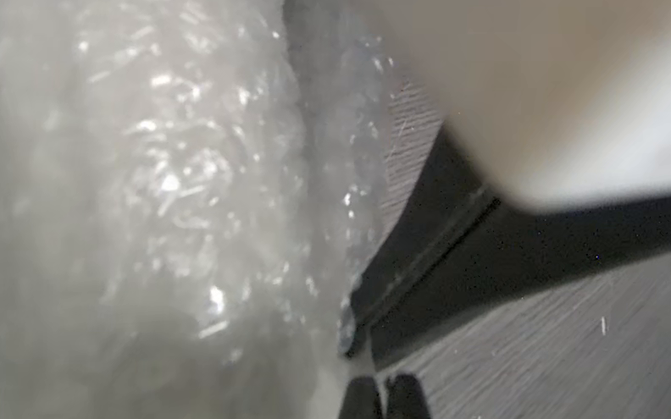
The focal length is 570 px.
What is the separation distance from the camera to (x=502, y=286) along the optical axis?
0.318ft

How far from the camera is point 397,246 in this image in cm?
10.1

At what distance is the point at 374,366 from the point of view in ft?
0.375

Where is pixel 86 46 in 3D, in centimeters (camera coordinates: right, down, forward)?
(-3.5, -2.2, 8.1)

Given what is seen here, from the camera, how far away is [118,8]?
8.1 centimetres

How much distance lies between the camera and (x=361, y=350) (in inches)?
4.42

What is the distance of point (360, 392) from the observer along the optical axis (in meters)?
0.093

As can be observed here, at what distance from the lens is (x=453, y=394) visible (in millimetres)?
227

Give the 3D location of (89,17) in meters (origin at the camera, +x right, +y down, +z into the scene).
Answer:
(-0.035, -0.026, 0.080)

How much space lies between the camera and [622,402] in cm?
32.3

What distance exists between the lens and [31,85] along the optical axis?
84 millimetres
